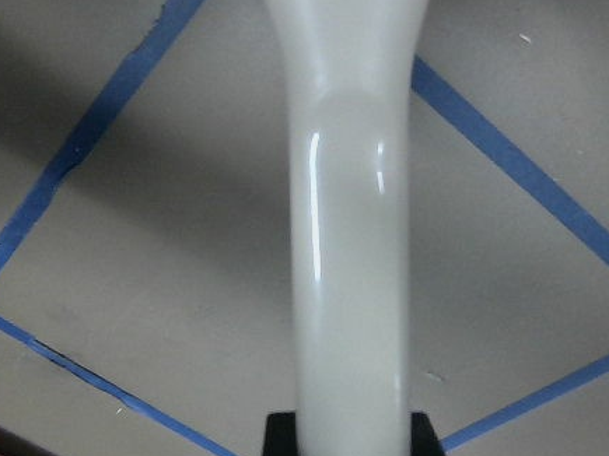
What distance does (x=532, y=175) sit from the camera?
0.239m

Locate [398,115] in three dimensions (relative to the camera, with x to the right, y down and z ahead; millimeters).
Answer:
(18, -21, 123)

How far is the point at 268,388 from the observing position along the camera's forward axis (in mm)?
334

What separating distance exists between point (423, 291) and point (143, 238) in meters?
0.123

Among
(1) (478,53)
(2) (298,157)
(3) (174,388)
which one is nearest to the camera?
(2) (298,157)

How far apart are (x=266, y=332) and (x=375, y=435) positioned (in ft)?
0.605

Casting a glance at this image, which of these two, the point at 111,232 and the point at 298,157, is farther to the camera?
the point at 111,232

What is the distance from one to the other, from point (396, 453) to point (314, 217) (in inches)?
1.93

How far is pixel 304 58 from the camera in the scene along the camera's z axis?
0.122 m

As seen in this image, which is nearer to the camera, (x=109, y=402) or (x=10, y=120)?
(x=10, y=120)

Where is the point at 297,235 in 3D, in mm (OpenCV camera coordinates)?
(-1, 2, 128)

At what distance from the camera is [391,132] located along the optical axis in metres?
0.122

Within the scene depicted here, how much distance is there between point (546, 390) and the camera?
1.016ft

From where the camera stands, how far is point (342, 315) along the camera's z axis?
0.126 m

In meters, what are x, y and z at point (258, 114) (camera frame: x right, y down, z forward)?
(-0.017, -0.042, 0.237)

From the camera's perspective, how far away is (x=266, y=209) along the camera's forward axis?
263 millimetres

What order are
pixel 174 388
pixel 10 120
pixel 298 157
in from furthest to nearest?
pixel 174 388 > pixel 10 120 > pixel 298 157

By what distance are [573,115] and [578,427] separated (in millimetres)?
176

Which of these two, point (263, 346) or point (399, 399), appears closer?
point (399, 399)

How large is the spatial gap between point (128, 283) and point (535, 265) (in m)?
0.178

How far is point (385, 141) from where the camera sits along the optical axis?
0.122 metres

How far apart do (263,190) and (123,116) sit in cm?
6.0

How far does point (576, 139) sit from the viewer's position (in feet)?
0.749
